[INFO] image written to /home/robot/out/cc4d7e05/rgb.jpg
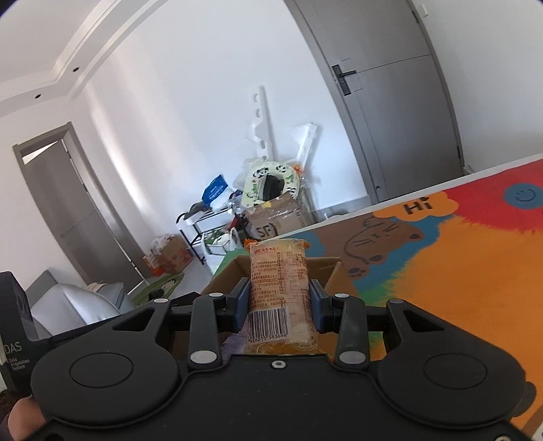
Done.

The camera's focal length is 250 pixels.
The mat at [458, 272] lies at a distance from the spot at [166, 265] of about 2.55 meters.
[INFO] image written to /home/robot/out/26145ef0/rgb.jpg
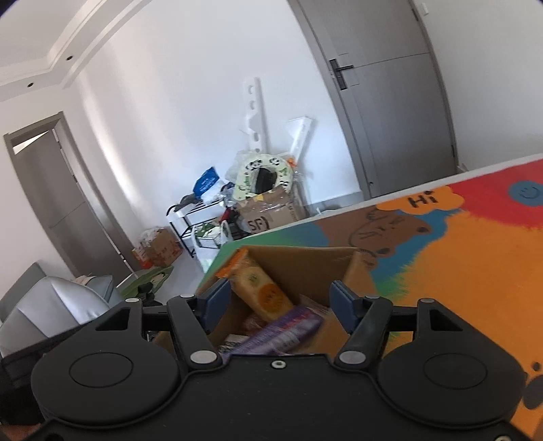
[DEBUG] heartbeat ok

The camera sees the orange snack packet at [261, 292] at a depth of 0.27 meters.
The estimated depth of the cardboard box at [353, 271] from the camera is 0.20 meters.
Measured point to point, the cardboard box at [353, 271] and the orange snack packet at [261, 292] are 0.12 meters apart.
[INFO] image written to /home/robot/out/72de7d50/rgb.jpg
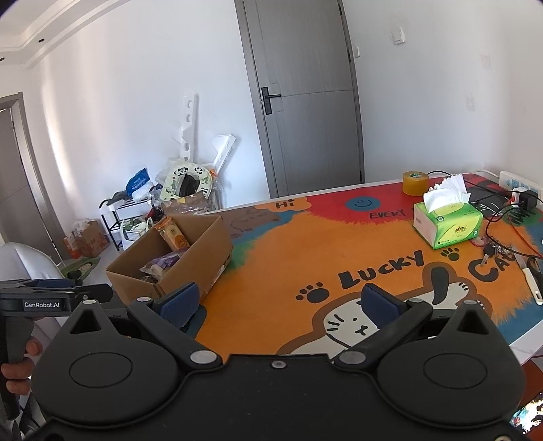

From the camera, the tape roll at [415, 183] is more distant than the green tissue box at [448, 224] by 0.23 meters.
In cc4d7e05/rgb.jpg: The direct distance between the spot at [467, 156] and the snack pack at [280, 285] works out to 2.01 meters.
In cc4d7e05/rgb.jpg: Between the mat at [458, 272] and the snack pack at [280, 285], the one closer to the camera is the snack pack.
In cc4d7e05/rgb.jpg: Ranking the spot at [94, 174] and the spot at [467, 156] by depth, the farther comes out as the spot at [94, 174].
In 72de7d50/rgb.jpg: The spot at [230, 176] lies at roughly 2.11 meters from the camera.
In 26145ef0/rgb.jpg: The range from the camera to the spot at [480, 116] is 1.03 meters.
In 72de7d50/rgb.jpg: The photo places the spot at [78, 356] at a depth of 0.04 meters.
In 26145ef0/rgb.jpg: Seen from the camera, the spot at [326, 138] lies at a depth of 1.73 meters.
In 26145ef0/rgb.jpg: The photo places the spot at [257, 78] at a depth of 1.58 meters.
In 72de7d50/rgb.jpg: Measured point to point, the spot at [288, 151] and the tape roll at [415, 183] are 1.55 meters apart.
